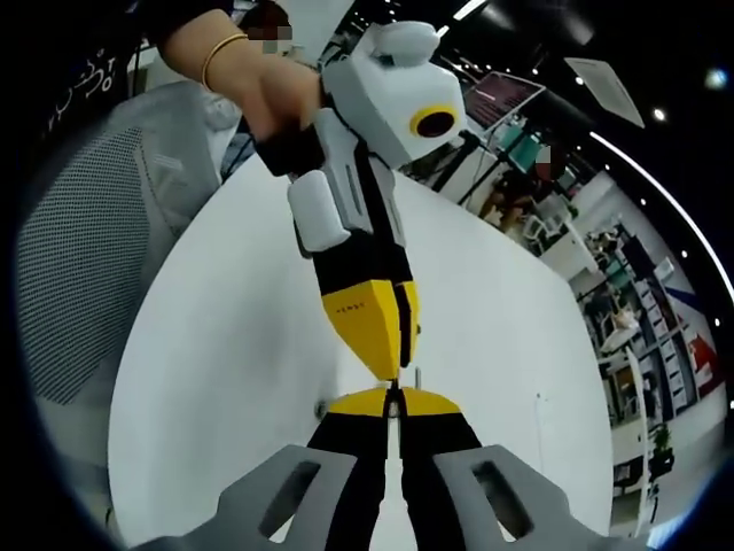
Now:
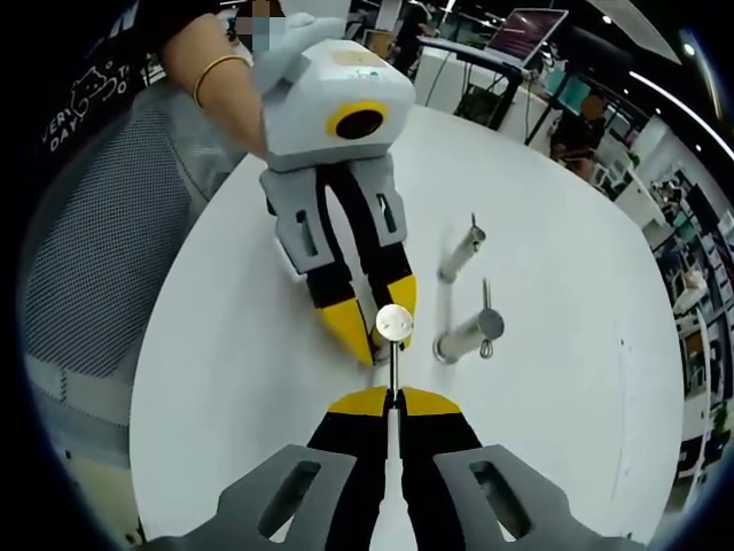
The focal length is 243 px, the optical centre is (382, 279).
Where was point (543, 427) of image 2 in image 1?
hidden
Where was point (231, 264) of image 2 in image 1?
[195, 324]
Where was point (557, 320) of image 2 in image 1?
[475, 382]
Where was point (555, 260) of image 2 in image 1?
[478, 328]
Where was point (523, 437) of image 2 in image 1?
hidden
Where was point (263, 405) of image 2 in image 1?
[236, 456]
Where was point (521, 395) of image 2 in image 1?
hidden
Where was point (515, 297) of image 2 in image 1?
[439, 365]
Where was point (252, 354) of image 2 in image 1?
[222, 412]
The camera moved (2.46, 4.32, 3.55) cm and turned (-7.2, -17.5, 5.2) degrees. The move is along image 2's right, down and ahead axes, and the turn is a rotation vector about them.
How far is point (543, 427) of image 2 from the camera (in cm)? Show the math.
Match in image 1: hidden, so can't triangulate
Depth by eye ≈ 15.9 cm
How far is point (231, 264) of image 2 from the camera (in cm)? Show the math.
Match in image 1: (195, 324)
Lens distortion: too large to triangulate
Depth by eye ≈ 18.4 cm
